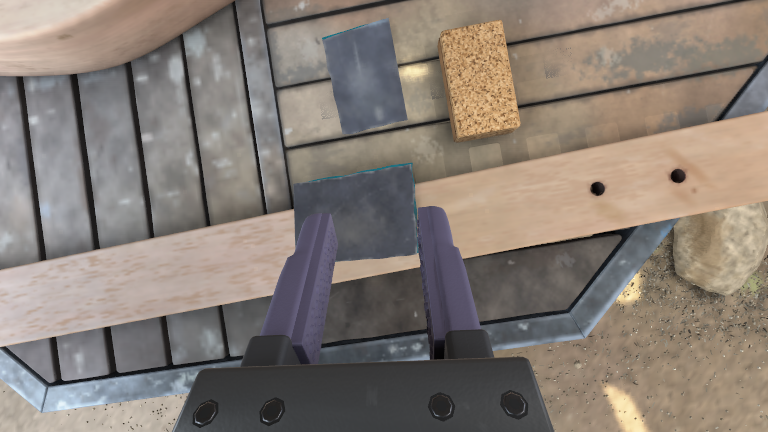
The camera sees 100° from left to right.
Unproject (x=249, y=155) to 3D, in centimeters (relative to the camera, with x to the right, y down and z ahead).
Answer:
(-15.1, -6.8, 36.6)

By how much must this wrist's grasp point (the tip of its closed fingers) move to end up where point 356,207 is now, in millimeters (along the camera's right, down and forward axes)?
(-24, -12, 198)

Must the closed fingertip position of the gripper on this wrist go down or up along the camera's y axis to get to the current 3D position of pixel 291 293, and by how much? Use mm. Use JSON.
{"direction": "down", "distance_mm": 19}

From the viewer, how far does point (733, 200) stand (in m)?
0.308

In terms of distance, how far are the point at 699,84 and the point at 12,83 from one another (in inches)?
30.23

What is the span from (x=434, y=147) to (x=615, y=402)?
3.935ft

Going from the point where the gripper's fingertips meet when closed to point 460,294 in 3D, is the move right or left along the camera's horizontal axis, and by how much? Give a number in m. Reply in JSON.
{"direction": "right", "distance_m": 0.024}

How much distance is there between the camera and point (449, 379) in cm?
6.3

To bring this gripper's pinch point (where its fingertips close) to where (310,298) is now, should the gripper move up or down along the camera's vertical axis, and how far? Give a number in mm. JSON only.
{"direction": "down", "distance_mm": 20}

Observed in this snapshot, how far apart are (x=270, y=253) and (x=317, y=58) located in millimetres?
220

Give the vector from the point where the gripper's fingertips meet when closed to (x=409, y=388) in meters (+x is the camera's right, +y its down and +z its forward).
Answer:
(0.008, 0.029, -0.068)

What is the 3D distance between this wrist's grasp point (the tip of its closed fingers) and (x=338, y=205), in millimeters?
204

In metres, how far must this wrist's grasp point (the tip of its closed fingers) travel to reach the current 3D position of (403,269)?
0.203

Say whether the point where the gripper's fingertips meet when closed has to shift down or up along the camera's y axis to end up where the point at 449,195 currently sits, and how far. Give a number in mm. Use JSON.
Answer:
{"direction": "up", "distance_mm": 24}

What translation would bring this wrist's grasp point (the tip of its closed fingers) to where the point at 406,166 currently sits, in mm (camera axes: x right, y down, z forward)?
(26, -53, 196)

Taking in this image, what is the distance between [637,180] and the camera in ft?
1.029

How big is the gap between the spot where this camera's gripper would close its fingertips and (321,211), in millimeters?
208

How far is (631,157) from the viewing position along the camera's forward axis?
0.314m

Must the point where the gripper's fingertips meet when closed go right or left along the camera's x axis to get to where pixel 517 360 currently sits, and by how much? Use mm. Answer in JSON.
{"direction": "right", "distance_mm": 30}

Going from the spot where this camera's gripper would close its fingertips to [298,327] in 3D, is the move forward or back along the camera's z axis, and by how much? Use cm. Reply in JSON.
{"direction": "back", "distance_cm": 4.3}
